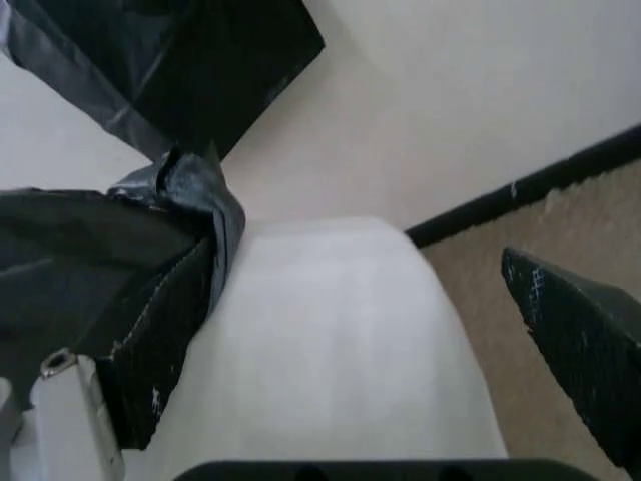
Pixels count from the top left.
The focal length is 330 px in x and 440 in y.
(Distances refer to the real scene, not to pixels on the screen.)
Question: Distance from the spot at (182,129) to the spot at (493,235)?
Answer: Approximately 53.4 centimeters.

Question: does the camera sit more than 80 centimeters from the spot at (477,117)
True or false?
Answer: False.

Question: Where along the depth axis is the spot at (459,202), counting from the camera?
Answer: Approximately 58.7 centimeters.

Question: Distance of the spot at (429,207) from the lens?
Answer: Approximately 60.6 centimeters.

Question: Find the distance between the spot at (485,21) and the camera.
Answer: Approximately 36.2 centimeters.

